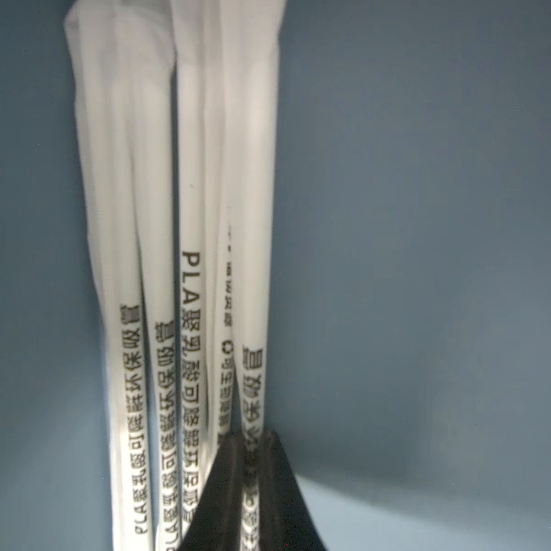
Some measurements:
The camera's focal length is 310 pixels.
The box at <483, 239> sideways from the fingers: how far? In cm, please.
right 5.3
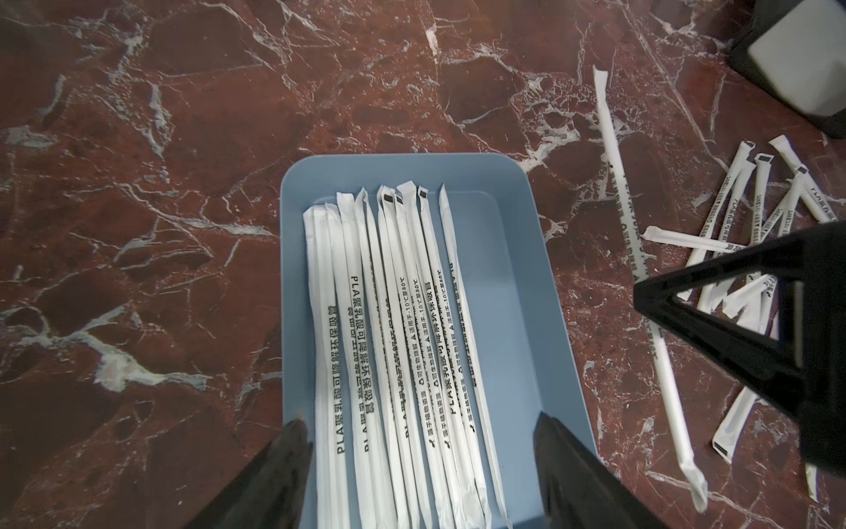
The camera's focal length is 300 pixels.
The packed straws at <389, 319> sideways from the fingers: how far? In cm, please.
left 2.4
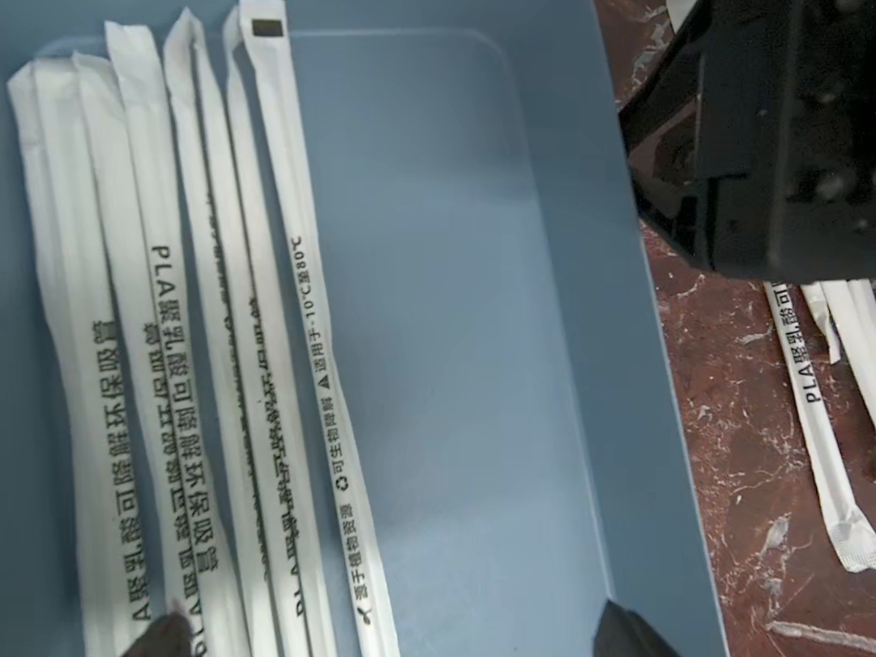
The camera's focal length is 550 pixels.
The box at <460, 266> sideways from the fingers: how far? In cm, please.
right 2.3
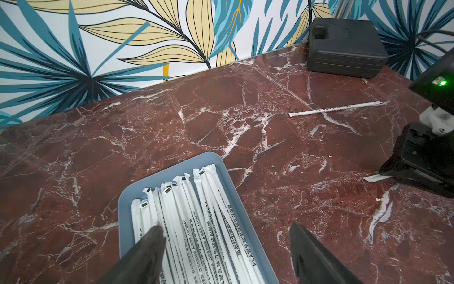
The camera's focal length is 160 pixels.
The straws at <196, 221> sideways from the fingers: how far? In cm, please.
left 5.1
